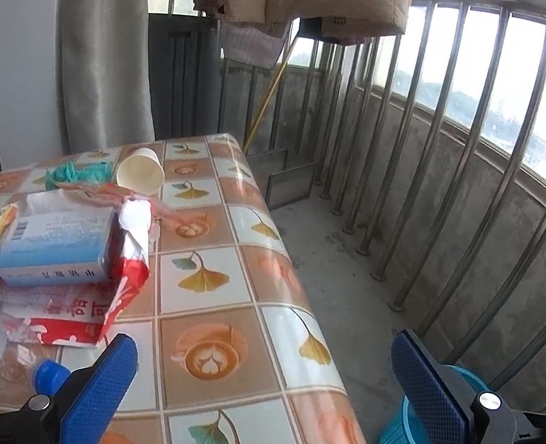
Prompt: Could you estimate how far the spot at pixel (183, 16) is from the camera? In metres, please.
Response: 0.814

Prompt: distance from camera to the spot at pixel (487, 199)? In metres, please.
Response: 0.760

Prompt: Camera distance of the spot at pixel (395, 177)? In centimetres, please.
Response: 108.4

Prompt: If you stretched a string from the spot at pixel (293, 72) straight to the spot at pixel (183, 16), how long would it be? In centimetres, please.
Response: 87.6

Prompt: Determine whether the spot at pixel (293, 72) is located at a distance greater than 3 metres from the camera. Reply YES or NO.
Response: NO

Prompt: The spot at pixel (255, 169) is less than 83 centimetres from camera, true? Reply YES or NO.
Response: NO

